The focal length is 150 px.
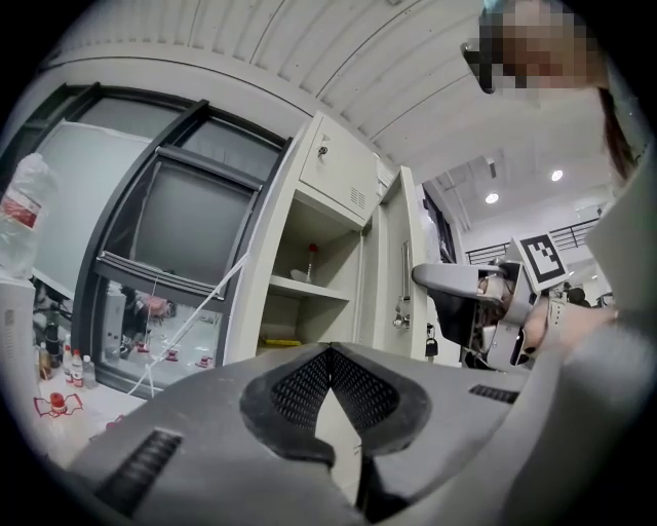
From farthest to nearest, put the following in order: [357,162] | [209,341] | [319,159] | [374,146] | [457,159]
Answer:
[374,146]
[457,159]
[209,341]
[357,162]
[319,159]

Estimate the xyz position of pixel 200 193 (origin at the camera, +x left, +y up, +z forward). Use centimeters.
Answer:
(90.2, 47.9, 84.6)

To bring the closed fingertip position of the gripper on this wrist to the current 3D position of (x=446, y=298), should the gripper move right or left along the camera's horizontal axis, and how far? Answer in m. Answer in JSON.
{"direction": "right", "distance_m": 0.142}

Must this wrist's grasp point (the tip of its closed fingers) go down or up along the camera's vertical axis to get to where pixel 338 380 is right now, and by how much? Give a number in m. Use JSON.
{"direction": "down", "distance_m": 0.030}

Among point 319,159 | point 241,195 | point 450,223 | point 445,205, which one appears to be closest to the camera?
point 319,159

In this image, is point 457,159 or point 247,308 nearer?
point 247,308

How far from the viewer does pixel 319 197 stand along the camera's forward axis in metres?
0.404

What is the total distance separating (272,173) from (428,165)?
1615 millimetres

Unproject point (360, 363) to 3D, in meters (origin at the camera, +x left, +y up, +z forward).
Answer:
(-0.017, -0.057, 0.077)

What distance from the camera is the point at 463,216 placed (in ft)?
15.422

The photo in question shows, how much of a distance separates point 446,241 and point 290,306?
5249 millimetres

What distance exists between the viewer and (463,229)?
5045 millimetres

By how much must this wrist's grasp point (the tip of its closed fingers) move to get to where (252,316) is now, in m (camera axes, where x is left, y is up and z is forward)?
(0.147, -0.045, 0.142)

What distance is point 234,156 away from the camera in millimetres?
1085

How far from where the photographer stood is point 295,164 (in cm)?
37.4

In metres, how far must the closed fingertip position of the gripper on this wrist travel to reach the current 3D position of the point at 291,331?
0.658

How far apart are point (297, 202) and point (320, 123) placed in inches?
14.97

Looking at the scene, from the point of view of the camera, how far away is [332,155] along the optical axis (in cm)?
47.3

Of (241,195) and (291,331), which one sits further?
(241,195)

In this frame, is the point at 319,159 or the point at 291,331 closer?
the point at 319,159

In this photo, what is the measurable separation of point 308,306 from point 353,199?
1.544 feet

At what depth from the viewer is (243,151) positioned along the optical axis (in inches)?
44.94

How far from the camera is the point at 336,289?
54.2 cm

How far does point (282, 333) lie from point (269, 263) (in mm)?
494

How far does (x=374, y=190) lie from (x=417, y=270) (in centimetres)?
51.3

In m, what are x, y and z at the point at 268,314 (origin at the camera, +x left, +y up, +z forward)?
(0.269, -0.233, 0.635)

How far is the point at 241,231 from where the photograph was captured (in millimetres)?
915
